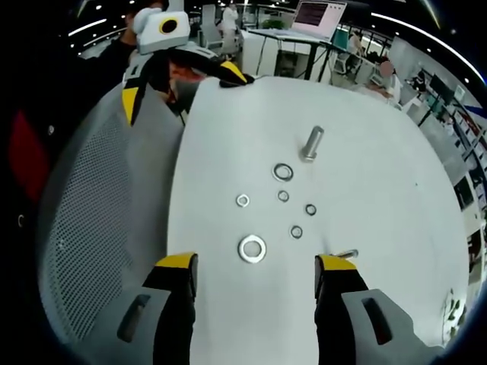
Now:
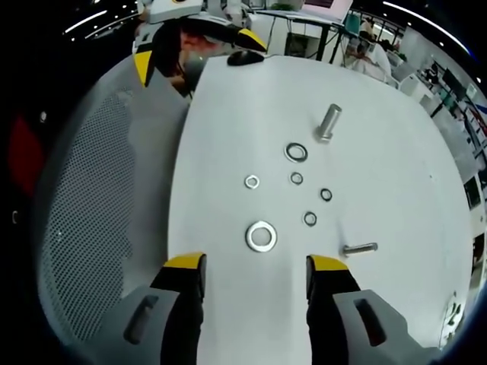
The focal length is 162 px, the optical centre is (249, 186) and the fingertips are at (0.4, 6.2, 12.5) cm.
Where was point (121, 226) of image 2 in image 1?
[120, 238]
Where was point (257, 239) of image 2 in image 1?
[249, 251]
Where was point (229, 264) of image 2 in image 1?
[223, 273]
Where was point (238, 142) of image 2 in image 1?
[229, 164]
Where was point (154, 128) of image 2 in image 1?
[151, 150]
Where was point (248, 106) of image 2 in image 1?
[238, 130]
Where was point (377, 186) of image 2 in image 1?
[360, 198]
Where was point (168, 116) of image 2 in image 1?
[164, 138]
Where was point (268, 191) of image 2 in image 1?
[257, 208]
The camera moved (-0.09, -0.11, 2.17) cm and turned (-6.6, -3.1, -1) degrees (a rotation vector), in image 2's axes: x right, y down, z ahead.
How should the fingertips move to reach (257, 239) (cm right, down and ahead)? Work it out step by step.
In image 1: (249, 251)
Lens distortion: small
Without the rotation = (249, 251) rotated by (6.6, 3.1, 1) degrees = (257, 230)
Shift in y = 230 - 239 = -9 px, too small to triangulate
Estimated depth ≈ 17.5 cm
Right of the camera ≈ 1.0 cm
Down from the camera ≈ 6.0 cm
Offset = (right, down, depth) - fingertips = (1.0, 6.0, 17.5) - (0.4, 6.2, 12.5) = (0.6, -0.2, 5.0) cm
Between the fingers? no
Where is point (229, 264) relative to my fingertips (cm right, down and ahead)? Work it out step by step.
In image 1: (223, 273)
Lens distortion: too large to triangulate
Estimated depth ≈ 16.3 cm
Right of the camera ≈ -2.2 cm
Down from the camera ≈ 8.7 cm
Offset = (right, down, depth) - fingertips = (-2.2, 8.7, 16.3) - (0.4, 6.2, 12.5) = (-2.6, 2.5, 3.8) cm
Between the fingers? no
